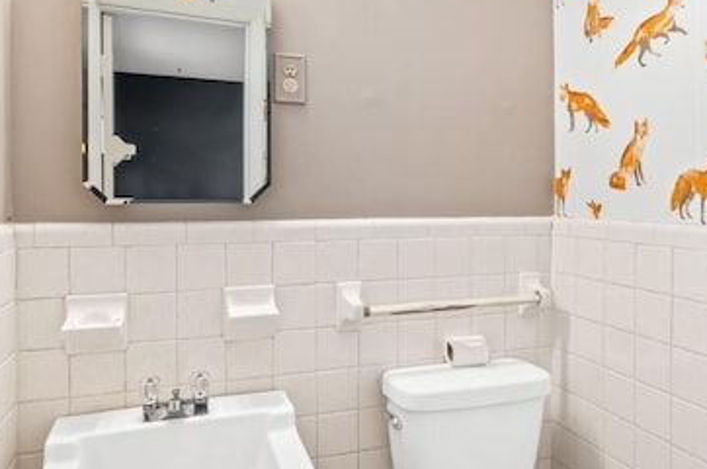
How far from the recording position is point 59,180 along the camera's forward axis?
1.40 meters

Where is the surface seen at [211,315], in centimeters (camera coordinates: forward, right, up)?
(149, -35, -20)

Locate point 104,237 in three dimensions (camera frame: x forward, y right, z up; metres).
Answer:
(1.42, -0.58, 0.00)

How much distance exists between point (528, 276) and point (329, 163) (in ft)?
2.28

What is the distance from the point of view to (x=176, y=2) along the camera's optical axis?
142 cm

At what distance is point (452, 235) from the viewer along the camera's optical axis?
1.67 m

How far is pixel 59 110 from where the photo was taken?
140cm

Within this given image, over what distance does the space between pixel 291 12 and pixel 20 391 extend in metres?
1.12

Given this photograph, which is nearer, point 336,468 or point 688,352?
point 688,352

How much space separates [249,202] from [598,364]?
1044 mm

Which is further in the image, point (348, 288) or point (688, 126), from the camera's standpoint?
point (348, 288)

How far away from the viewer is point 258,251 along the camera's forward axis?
59.6 inches

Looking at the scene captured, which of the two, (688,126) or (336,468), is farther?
(336,468)

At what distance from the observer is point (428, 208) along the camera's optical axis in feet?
5.45

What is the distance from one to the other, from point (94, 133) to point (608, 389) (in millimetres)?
1454

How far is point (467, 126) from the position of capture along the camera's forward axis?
1.69 meters

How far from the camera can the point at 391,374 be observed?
1580mm

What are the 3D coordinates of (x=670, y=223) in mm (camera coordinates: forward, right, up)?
(1333, 757, 27)

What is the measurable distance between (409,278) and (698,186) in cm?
76

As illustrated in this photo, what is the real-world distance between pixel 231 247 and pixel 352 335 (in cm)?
40

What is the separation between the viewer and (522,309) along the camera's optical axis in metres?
1.73
